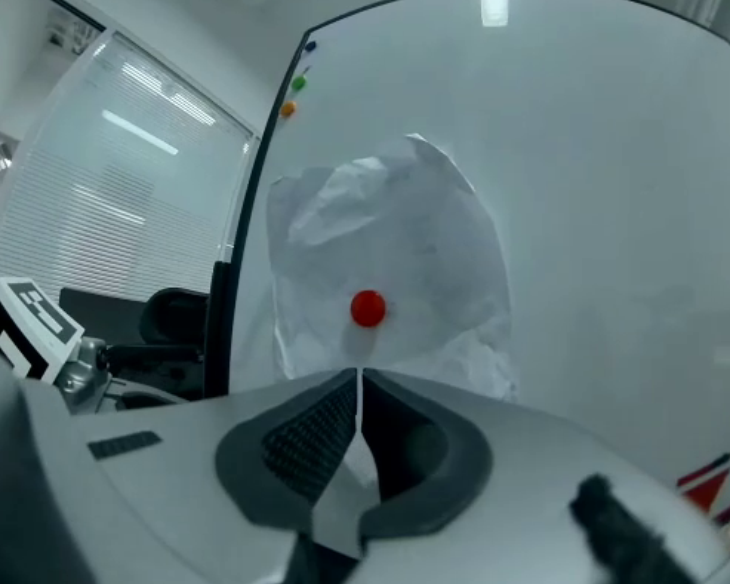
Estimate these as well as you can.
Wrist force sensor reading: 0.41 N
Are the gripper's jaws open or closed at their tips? The tips of the jaws are closed or very nearly so.
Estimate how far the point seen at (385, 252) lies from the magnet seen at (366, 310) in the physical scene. 5.0 cm.
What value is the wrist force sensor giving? The wrist force sensor reads 0.41 N.
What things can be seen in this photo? There is a whiteboard with a sheet and several round coloured magnets on it, a dark chair, a glass partition with blinds, a black-and-white marker board and the gripper.
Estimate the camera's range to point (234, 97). 118.1 cm.
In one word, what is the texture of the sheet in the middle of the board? Wrinkled
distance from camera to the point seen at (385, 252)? 18.3 cm.
